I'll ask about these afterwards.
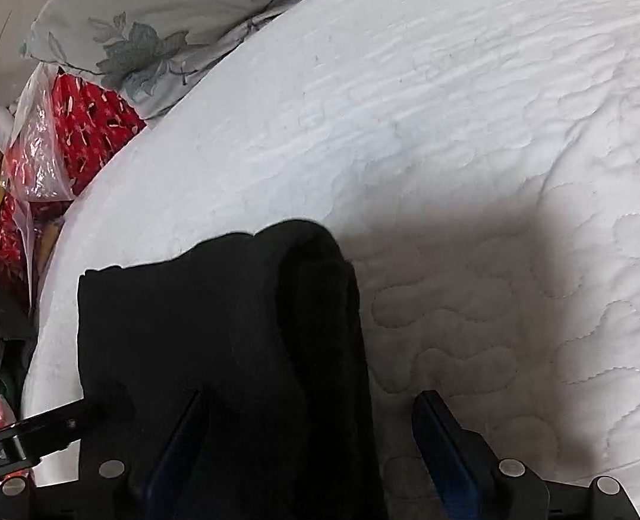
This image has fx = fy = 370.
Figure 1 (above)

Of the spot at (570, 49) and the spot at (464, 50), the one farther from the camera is the spot at (464, 50).
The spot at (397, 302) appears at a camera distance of 130 millimetres.
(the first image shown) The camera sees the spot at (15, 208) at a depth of 652 millimetres.
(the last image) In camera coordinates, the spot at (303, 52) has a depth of 247 millimetres.
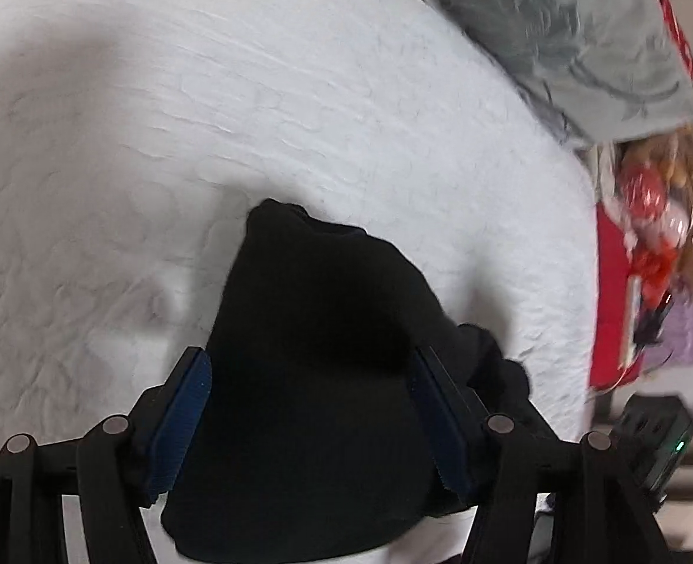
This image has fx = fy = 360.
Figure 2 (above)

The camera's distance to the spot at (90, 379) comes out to 111 millimetres.
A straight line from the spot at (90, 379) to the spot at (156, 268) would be 53 millimetres long.
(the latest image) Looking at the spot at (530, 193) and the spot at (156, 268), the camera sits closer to the spot at (156, 268).
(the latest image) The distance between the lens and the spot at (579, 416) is 445 millimetres.
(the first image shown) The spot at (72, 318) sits 342 millimetres from the camera.
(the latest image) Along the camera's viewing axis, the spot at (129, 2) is 119 millimetres out.
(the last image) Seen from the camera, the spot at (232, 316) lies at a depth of 143 millimetres.
